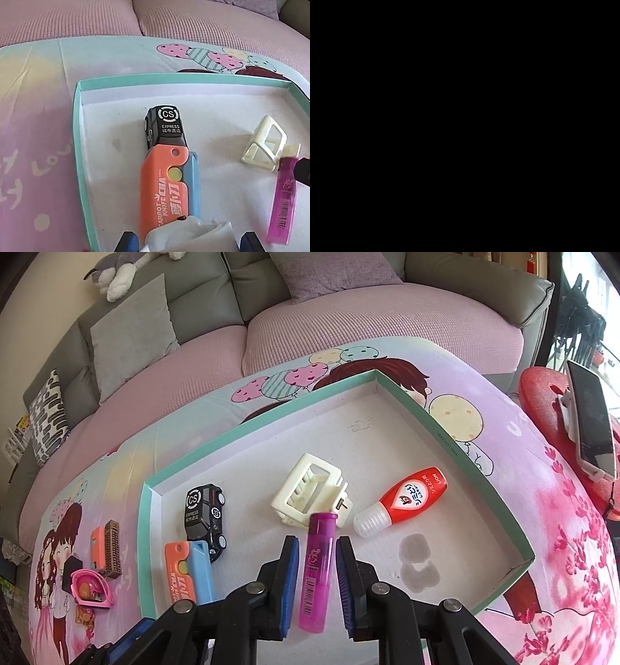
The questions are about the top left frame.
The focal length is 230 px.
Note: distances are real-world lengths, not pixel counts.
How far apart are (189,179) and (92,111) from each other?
0.127 metres

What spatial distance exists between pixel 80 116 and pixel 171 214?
0.435ft

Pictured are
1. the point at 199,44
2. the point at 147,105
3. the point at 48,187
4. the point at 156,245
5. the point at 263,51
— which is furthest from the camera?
the point at 263,51

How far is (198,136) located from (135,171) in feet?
0.244

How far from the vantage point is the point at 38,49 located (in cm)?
31.9

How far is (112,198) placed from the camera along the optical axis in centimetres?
16.7

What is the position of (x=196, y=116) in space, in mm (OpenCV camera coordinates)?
(44, -10, 244)

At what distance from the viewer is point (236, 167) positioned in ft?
0.668

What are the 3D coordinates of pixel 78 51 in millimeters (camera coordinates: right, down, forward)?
(-114, -115, 320)

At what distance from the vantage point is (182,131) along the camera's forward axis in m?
0.186

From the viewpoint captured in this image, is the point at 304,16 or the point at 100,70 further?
the point at 304,16

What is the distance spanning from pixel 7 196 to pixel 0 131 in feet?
0.259

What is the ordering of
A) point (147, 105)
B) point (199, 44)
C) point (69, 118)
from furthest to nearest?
point (199, 44) > point (147, 105) > point (69, 118)

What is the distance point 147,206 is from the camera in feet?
0.458

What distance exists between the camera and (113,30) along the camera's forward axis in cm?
44.0

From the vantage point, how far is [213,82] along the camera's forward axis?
266 millimetres

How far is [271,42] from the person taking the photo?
54.1cm

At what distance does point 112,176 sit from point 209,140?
100mm

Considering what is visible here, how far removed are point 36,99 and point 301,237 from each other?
307 millimetres

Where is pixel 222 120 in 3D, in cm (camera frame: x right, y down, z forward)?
(7.4, -0.8, 24.6)

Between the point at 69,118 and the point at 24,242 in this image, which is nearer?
the point at 24,242

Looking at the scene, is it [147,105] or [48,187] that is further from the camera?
[147,105]

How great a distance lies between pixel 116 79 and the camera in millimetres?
227
